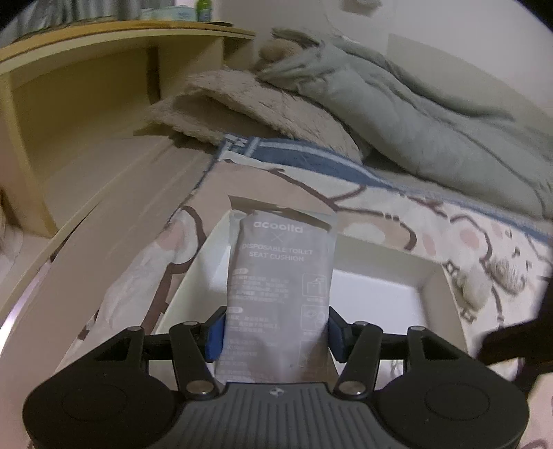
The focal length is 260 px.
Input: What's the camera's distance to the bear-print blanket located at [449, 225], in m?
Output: 0.393 meters
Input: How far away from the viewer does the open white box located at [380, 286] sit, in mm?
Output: 301 millimeters
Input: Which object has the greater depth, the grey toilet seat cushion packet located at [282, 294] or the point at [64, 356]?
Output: The point at [64, 356]
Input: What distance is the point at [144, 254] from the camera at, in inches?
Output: 9.9 inches
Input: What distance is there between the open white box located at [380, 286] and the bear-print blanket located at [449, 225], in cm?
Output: 22.8 centimeters
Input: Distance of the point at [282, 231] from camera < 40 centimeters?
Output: Yes
